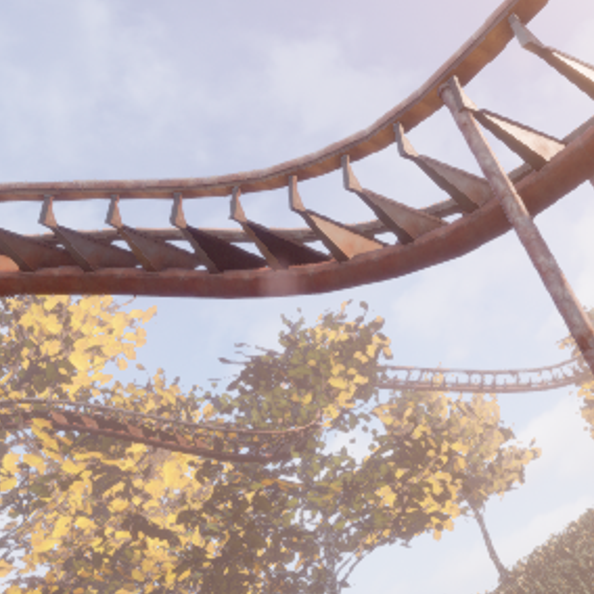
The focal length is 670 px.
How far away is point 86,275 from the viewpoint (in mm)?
9232

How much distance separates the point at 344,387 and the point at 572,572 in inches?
698

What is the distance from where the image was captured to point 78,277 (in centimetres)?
926

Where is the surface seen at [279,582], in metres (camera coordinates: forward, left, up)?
(38.95, 0.36, -13.96)

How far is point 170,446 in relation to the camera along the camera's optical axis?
3424 centimetres

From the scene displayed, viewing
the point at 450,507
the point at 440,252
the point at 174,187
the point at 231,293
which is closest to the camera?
the point at 440,252

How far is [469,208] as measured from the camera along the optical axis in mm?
6381

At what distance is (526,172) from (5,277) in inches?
269

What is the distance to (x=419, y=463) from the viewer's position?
36.1 m

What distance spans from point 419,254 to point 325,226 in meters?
1.08

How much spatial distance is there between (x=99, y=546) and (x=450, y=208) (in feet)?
126

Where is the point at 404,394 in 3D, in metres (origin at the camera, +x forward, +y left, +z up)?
(51.13, -8.27, -6.67)

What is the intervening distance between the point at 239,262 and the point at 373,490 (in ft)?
107

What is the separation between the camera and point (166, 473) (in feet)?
155

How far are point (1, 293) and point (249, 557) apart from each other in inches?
1046

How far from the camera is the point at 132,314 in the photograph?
177 feet

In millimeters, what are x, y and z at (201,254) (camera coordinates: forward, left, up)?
(8214, 1047, 586)

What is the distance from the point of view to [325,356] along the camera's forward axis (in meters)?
39.3

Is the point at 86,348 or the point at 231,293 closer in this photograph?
the point at 231,293

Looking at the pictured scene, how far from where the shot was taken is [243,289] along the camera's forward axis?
27.3 feet

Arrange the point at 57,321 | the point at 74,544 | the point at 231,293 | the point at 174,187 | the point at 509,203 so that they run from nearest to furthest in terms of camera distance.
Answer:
the point at 509,203 → the point at 174,187 → the point at 231,293 → the point at 74,544 → the point at 57,321

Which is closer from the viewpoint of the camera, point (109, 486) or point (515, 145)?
point (515, 145)

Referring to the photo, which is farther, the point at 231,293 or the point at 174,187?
the point at 231,293
